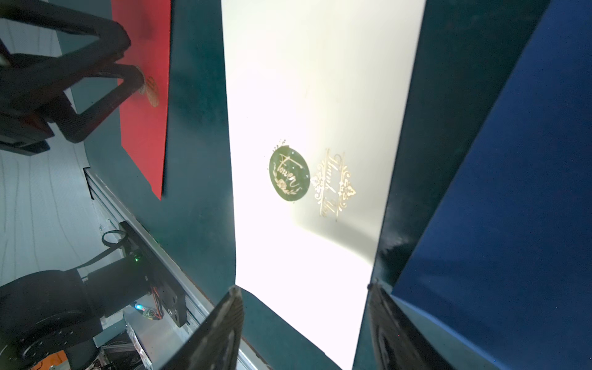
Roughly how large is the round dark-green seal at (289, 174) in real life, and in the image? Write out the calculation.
Actual size ~ 3.0 cm
Opposite edges: (277, 149), (301, 197)
Size in pixels = sqrt((301 - 277)**2 + (197 - 149)**2) = 54 px
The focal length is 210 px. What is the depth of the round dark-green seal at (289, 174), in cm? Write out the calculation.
Depth = focal length * actual size / size in pixels = 210 * 3.0 / 54 = 11.7 cm
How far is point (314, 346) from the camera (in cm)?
14.7
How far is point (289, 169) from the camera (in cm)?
12.1
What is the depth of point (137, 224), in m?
0.324
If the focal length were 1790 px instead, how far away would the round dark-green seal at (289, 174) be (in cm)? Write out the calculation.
Depth = focal length * actual size / size in pixels = 1790 * 3.0 / 54 = 99.4 cm
